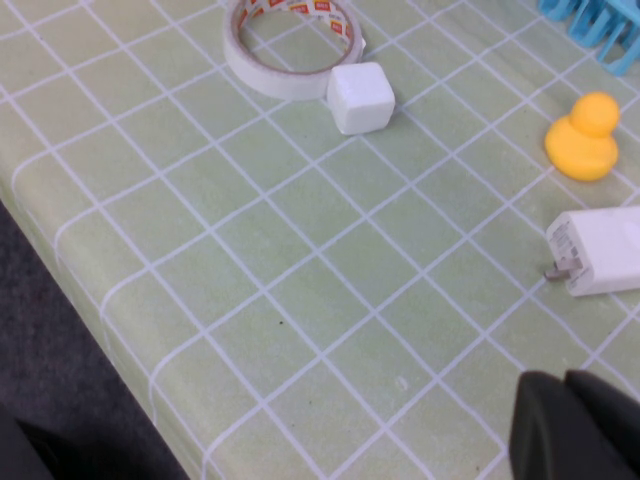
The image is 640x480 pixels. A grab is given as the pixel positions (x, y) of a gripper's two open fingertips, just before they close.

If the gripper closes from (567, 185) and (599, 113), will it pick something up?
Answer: Yes

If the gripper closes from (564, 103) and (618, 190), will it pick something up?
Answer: Yes

